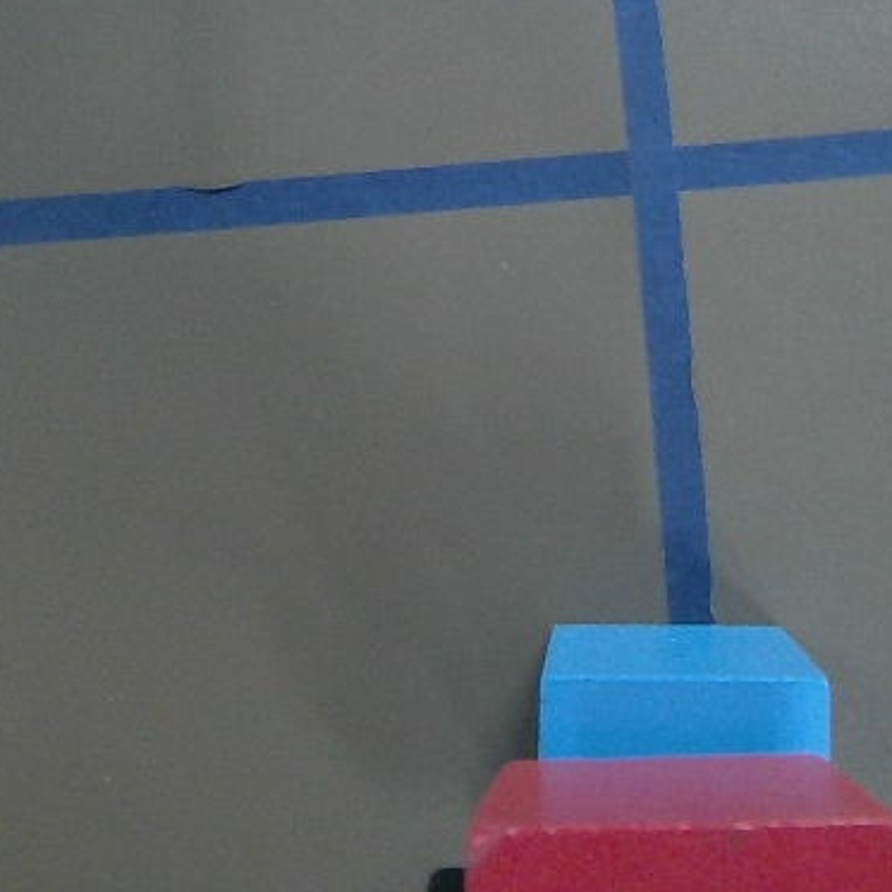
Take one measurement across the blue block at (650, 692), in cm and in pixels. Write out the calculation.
True span ≈ 4.9 cm
Edges: (539, 692), (828, 692)
Span in pixels = 828 - 539 = 289 px
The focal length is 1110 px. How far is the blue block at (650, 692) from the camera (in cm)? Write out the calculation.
Distance from the camera = focal length × true span / span in pixels = 1110 × 4.9 / 289 = 18.8 cm
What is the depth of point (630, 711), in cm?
18.5
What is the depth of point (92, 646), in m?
0.233
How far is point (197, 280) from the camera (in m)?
0.241
